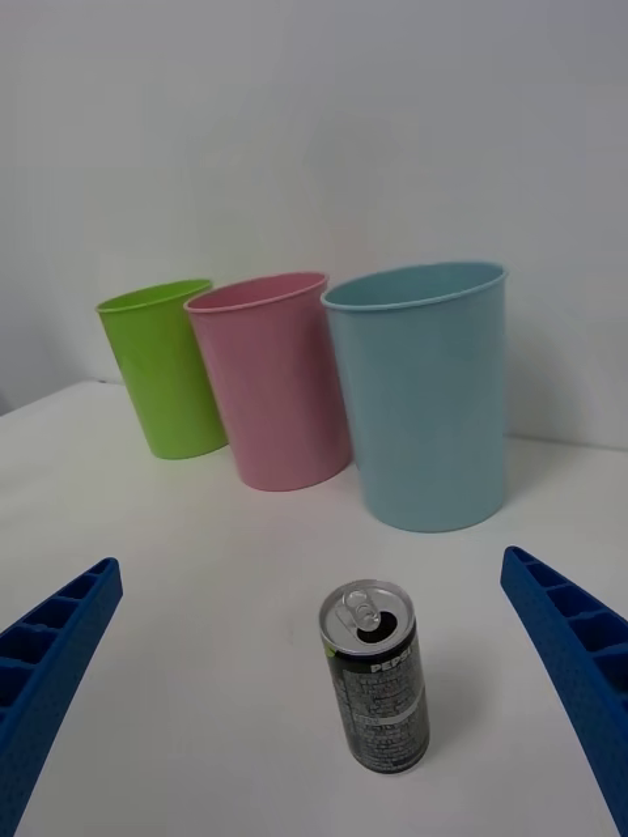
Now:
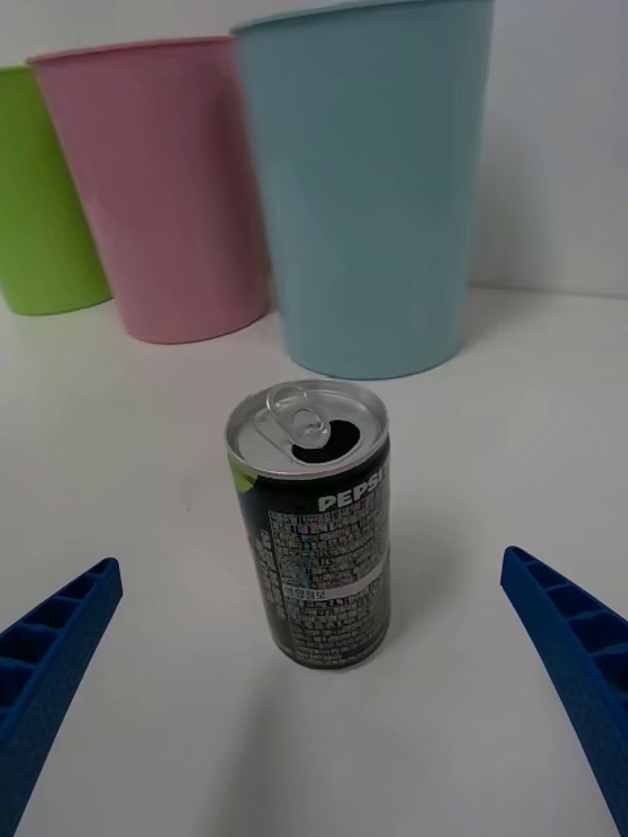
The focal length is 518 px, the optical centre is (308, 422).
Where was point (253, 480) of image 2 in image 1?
[334, 652]
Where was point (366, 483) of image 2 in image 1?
[399, 656]
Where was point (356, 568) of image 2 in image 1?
[397, 706]
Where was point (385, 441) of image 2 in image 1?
[412, 628]
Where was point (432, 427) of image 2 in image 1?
[474, 579]
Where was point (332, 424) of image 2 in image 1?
[381, 614]
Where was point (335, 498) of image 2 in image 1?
[380, 666]
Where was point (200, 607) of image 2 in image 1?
[300, 719]
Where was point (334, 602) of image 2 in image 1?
[385, 727]
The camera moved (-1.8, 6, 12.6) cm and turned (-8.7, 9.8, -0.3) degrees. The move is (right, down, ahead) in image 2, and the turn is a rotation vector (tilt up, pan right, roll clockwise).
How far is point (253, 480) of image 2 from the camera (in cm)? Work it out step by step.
Same point in image 1: (334, 652)
Lens distortion: small
Corrected for the turn = (334, 652) rotated by (8.7, -9.8, 0.3) degrees = (245, 564)
Disparity in y = 564 − 480 = 84 px
Pixels from centre = 564 − 422 = 142 px
Depth = (focal length × move down − pixels from centre × move ahead) / disparity = (518 × 6 − 142 × 12.6) / 84 = (3108 − 1789.2) / 84 = 1318.8 / 84 = 15.7 cm
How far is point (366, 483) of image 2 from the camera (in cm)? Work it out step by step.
Same point in image 1: (399, 656)
Lens distortion: small
Corrected for the turn = (399, 656) rotated by (8.7, -9.8, 0.3) degrees = (306, 564)
Disparity in y = 564 − 483 = 81 px
Pixels from centre = 564 − 422 = 142 px
Depth = (focal length × move down − pixels from centre × move ahead) / disparity = (518 × 6 − 142 × 12.6) / 81 = (3108 − 1789.2) / 81 = 1318.8 / 81 = 16.3 cm
